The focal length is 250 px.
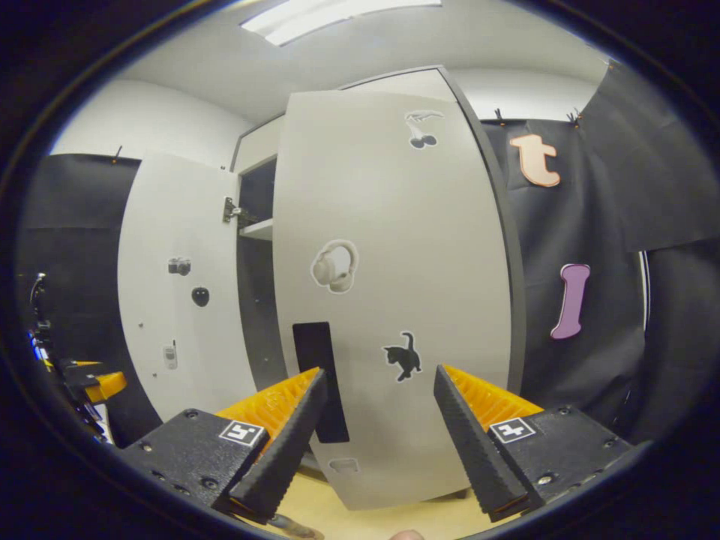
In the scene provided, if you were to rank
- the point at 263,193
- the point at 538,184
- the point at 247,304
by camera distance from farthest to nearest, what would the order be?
the point at 538,184, the point at 263,193, the point at 247,304

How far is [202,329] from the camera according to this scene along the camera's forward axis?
359mm

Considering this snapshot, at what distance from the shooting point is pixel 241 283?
461 mm

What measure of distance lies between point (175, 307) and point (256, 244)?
0.823 feet

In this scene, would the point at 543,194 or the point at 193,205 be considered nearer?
the point at 193,205

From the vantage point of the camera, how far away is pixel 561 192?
58.5 centimetres

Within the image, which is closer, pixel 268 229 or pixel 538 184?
pixel 268 229

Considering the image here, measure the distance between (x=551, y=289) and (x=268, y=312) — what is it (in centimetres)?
85.7

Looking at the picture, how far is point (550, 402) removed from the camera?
56.3cm

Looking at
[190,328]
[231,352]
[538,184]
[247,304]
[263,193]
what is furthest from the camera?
[538,184]

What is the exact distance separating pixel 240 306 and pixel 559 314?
946 mm

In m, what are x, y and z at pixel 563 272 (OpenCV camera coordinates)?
(0.685, 0.006, 0.587)

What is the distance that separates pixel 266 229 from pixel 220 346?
0.936 feet

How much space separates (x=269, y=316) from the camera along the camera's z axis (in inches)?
19.95

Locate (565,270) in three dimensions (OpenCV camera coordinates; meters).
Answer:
(0.691, -0.002, 0.584)

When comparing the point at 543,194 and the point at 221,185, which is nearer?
the point at 221,185

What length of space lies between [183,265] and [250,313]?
188mm

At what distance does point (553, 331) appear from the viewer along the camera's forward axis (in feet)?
1.958

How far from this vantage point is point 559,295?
592 millimetres

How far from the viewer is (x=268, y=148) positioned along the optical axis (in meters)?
0.440

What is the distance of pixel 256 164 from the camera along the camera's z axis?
0.458 m

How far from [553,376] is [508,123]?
1188mm

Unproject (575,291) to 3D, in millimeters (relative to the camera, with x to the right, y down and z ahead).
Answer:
(734, 80, 561)
